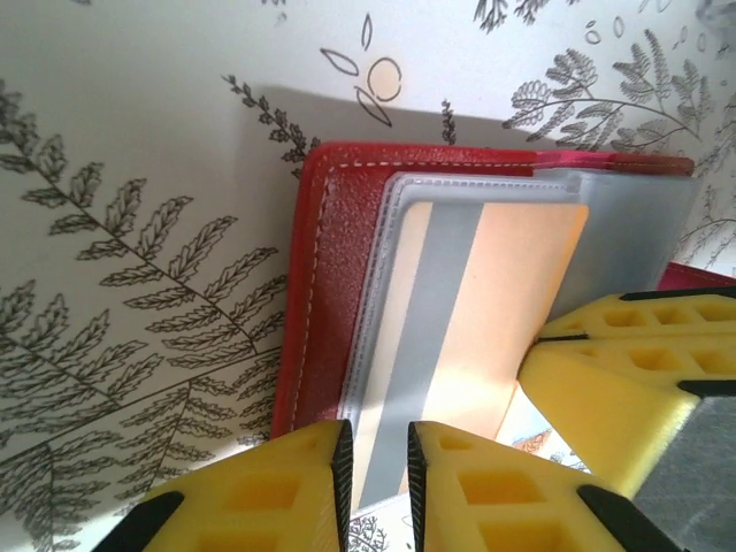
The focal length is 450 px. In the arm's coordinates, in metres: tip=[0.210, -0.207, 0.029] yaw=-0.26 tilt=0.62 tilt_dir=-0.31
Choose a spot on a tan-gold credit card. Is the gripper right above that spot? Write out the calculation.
Tan-gold credit card: pixel (495, 299)
Where the gripper would land: (357, 416)
Error right in the image ≈ 0.036 m
Error up in the image ≈ 0.019 m
Image right, in the arm's axes = (cos(yaw), sin(yaw)) = (cos(-0.26), sin(-0.26)) = (0.966, -0.257)
Image up, in the arm's axes = (-sin(yaw), cos(yaw)) = (0.257, 0.966)
Move = error right * image right + error up * image up = 0.036 * (0.966, -0.257) + 0.019 * (0.257, 0.966) = (0.040, 0.009) m
New position = tip + move = (0.210, -0.207) + (0.040, 0.009) = (0.250, -0.198) m
Length of the move = sqrt(0.040^2 + 0.009^2) = 0.041 m
Lined up (within 0.02 m)? 0.041 >= 0.02, so no
